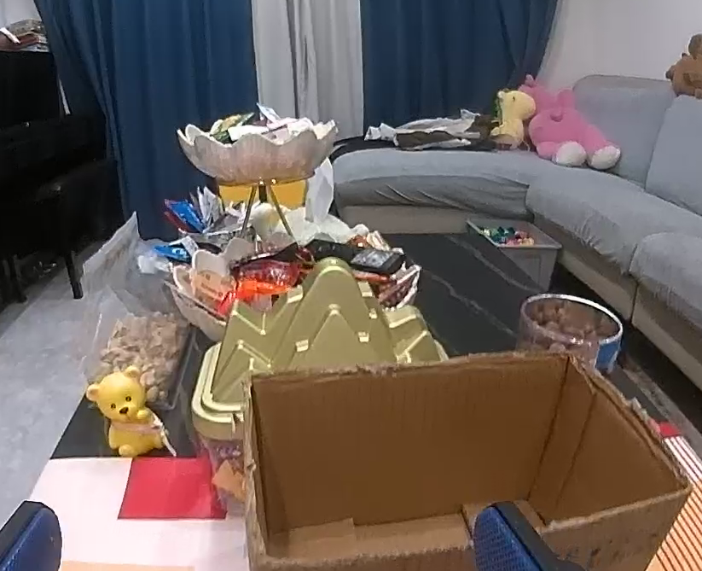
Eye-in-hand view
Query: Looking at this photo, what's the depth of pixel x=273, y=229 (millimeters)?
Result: ~938 millimeters.
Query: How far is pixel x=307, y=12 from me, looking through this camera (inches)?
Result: ~94.3 inches.
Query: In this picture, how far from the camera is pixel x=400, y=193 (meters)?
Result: ~1.963 meters.
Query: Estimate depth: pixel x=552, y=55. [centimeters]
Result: ~268.7 centimeters.
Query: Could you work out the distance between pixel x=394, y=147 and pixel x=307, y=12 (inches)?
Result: ~35.5 inches.
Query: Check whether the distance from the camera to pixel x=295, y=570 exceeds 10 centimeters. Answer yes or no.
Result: Yes.
